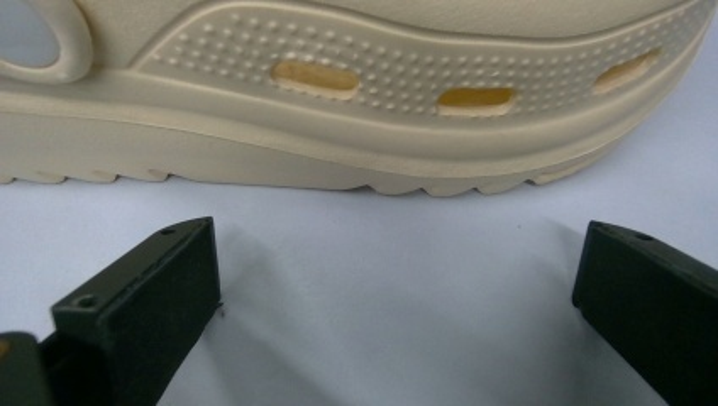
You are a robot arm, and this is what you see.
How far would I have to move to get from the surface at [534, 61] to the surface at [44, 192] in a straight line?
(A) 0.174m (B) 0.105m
(A) 0.174m
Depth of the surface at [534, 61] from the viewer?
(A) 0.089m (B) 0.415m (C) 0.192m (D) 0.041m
(A) 0.089m
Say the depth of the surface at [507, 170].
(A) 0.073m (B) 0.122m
(B) 0.122m
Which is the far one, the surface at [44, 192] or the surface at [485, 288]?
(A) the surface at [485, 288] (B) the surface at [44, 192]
(B) the surface at [44, 192]
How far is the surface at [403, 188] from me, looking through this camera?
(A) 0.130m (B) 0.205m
(A) 0.130m
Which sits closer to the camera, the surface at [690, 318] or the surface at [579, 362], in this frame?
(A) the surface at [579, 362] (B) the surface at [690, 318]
(B) the surface at [690, 318]
